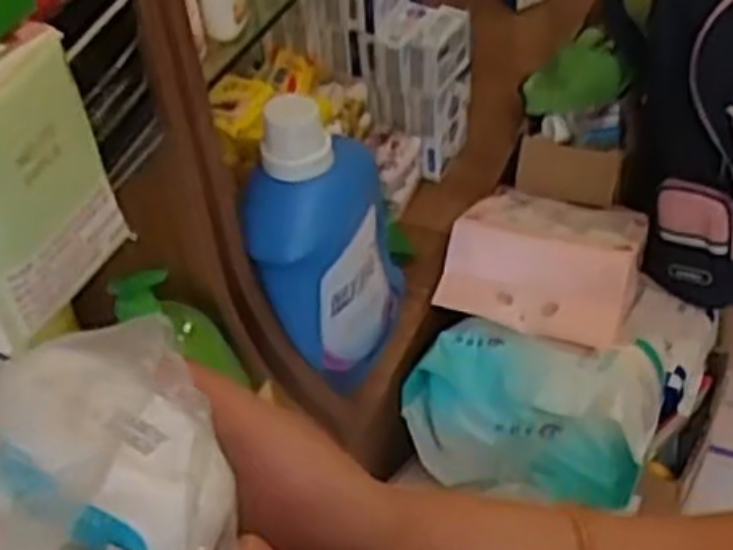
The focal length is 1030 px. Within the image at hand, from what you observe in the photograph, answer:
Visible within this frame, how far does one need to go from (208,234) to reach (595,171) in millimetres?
628

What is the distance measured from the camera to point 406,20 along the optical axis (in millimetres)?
1236

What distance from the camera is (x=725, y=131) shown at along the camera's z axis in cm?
114.9

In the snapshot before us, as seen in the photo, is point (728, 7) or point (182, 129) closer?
point (182, 129)

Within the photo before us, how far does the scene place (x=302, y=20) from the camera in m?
1.259

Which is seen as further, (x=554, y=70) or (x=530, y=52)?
(x=530, y=52)

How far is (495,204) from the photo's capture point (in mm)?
1275

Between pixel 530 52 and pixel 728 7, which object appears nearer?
pixel 728 7

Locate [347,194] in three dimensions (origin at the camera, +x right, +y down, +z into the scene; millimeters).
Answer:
(-14, -71, 957)

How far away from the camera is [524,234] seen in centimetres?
116.6

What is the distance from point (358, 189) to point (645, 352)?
0.386 metres

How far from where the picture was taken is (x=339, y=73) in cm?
129.4

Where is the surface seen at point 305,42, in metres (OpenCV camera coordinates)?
(-0.065, -0.267, 1.275)

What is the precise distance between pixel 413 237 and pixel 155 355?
1005 mm

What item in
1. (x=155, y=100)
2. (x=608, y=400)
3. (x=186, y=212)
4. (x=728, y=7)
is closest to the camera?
(x=155, y=100)

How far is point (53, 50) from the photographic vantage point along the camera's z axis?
588 mm

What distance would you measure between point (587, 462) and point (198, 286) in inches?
18.15

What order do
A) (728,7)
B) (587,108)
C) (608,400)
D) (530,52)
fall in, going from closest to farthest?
(608,400) < (728,7) < (587,108) < (530,52)

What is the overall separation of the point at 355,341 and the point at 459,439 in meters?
0.177

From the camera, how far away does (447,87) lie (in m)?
1.269

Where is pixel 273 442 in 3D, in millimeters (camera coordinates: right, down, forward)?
(-24, 44, 273)

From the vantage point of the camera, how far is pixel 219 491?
239 millimetres

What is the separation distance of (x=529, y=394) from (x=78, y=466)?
87.9cm
